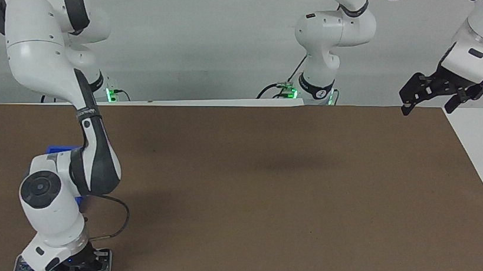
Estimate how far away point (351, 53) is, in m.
1.844
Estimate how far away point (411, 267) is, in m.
0.920
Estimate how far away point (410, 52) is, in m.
1.846
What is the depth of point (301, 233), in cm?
97.1
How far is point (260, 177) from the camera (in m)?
1.076
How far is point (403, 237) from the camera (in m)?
0.969
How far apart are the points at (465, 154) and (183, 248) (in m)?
0.944
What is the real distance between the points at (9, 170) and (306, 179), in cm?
87.9
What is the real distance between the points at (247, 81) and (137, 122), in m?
0.948
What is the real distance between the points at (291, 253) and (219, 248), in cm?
18.8
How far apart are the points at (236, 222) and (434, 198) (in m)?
0.580
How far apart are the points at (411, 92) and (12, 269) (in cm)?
96.5
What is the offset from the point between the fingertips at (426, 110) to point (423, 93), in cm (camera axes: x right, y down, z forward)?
-4.1, -2.2, -5.8
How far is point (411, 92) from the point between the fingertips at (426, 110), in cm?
10.3
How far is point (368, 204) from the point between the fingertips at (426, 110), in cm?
34.4
